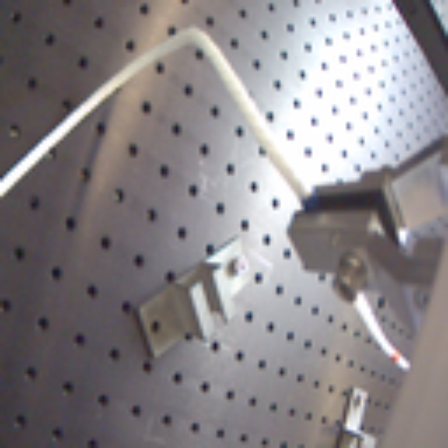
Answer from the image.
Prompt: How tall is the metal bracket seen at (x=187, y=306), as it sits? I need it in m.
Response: Roughly 0.029 metres

